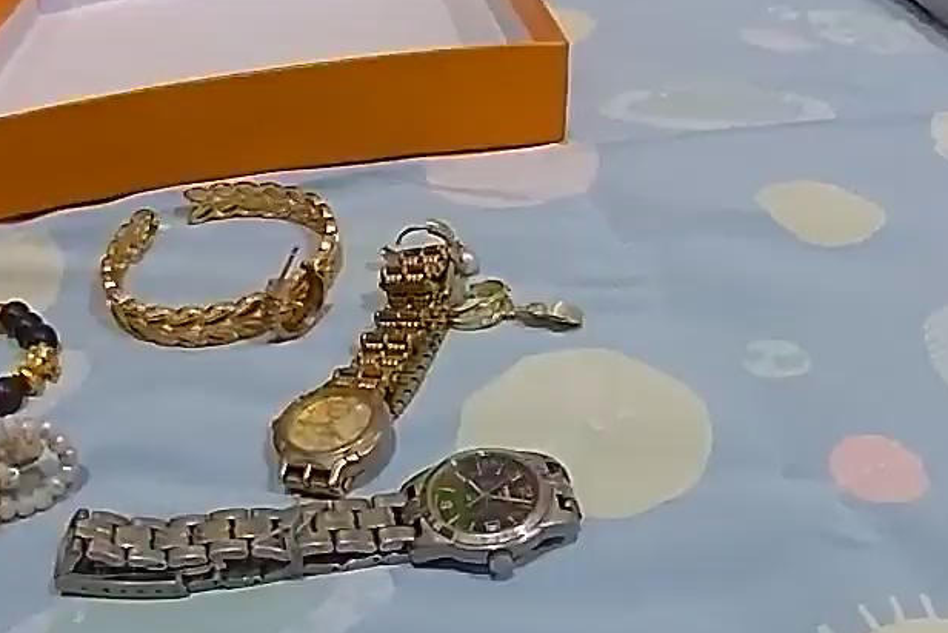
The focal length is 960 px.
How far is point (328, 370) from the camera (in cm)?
19.7
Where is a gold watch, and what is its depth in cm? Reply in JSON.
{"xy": [334, 436], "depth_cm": 17.6}
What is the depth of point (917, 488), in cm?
16.8
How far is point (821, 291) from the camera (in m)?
0.21
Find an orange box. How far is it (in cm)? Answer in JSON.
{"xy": [325, 33], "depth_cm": 33.8}
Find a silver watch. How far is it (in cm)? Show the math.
Location: (488, 505)
Endpoints: (64, 538), (578, 507)
Span in pixels = √((578 - 64)² + (538 - 507)²) = 515 px
Physical span ≈ 9.0 cm
Depth = focal length × physical span / span in pixels = 960 × 9.0 / 515 = 16.8 cm
